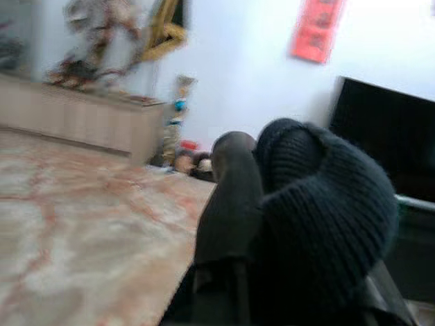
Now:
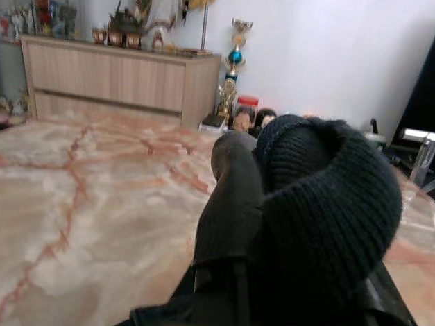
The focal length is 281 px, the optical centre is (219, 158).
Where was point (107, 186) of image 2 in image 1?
[73, 215]
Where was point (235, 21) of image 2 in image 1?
[181, 75]
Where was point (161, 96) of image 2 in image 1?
[112, 137]
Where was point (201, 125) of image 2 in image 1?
[148, 165]
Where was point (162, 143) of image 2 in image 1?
[117, 180]
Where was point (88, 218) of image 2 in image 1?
[62, 239]
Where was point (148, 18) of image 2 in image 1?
[102, 66]
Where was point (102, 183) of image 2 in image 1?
[68, 212]
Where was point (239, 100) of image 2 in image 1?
[182, 144]
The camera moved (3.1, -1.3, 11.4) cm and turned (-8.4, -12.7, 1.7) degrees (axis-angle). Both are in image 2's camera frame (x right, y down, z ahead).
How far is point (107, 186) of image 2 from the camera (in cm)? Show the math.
Same point in image 1: (73, 215)
Lens distortion: small
Corrected for the turn = (73, 215) rotated by (8.4, 12.7, -1.7) degrees = (148, 173)
Shift in x = 148 - 107 = 41 px
Pixels from centre = 148 - 219 = -71 px
Depth = (focal length × move right - pixels from centre × move ahead) / shift = (281 × 3.1 - (-71) × 11.4) / 41 = (871.1 - (-809.4)) / 41 = 1680.5 / 41 = 41.0 cm
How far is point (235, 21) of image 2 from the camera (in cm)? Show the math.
Same point in image 1: (181, 75)
Lens distortion: small
Corrected for the turn = (181, 75) rotated by (8.4, 12.7, -1.7) degrees = (240, 29)
Shift in y = 29 - 21 = 8 px, too small to triangulate
Depth by eye ≈ 130.0 cm
